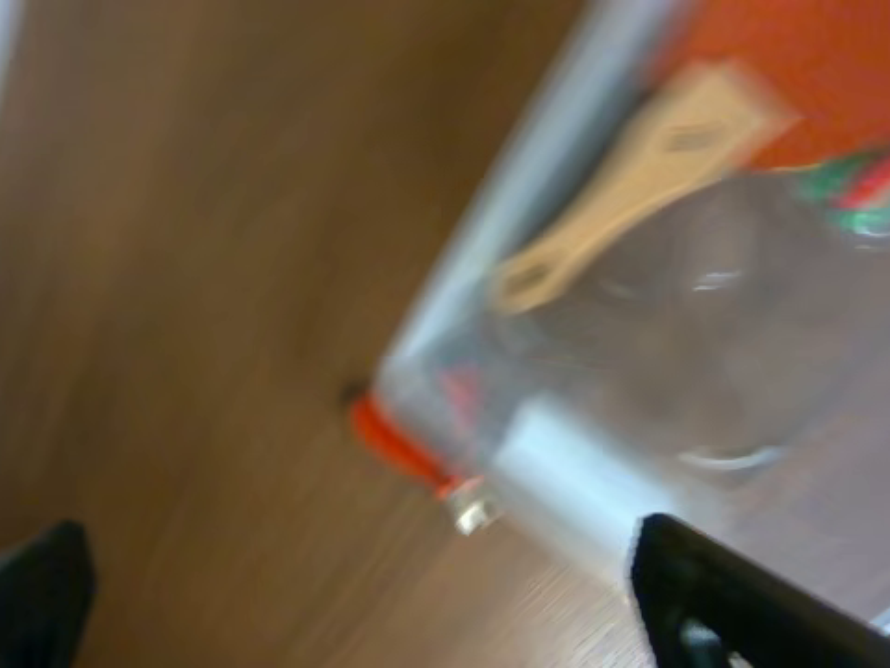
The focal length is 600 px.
> teleop check: sideways distance from claw to the wooden handle at (712, 117) (centimeters)?
13.0 to the right
> Distance the end effector must still advance to draw level with the wooden handle at (712, 117) (centimeters)?
16.7
> wrist cam: the wooden handle at (712, 117) above or below the jaws' center line, how far
Answer in centimeters.
4.7 up
